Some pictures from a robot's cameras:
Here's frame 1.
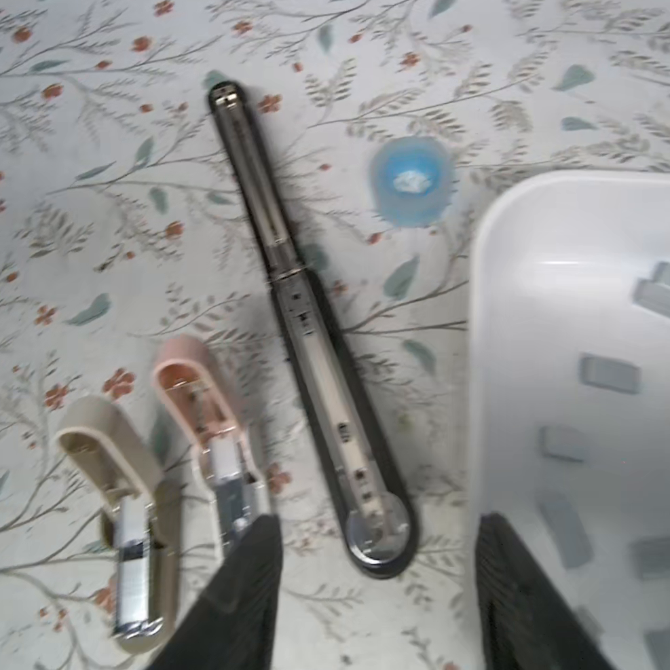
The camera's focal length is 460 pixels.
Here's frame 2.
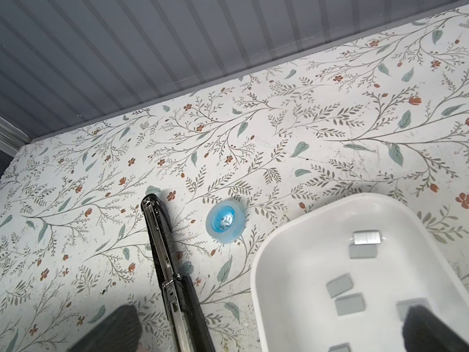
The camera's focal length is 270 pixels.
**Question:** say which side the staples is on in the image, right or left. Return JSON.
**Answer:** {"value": "right"}

